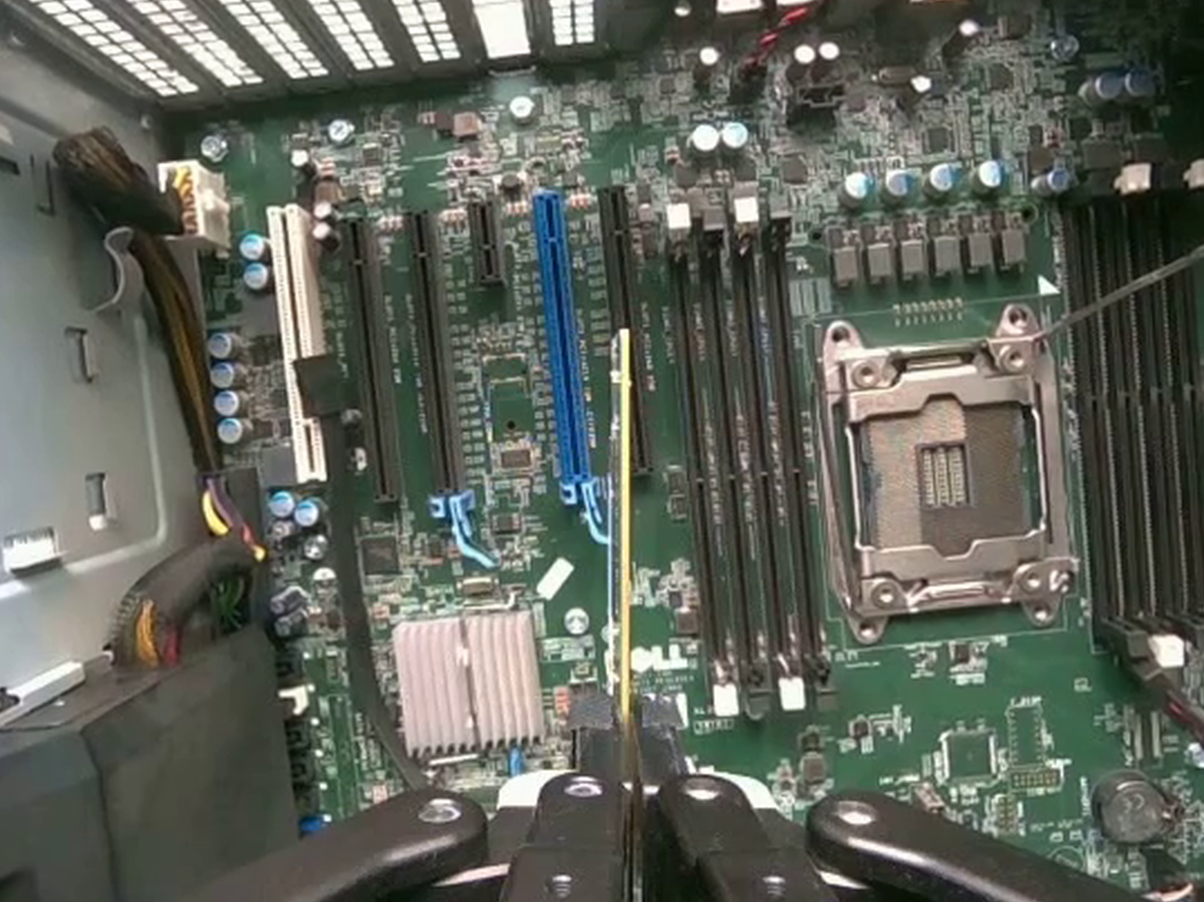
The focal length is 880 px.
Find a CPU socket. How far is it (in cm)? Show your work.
Location: (941, 464)
Opposite edges: (931, 345), (958, 608)
Size in pixels = sqrt((958 - 931)^2 + (608 - 345)^2) = 264 px
Actual size: about 8.3 cm
Distance from the camera = focal length * actual size / size in pixels = 880 * 8.3 / 264 = 27.7 cm
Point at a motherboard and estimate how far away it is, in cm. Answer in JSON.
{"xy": [920, 504], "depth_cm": 27.8}
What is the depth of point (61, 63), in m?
0.232
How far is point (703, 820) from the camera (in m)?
0.104
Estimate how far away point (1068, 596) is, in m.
0.280
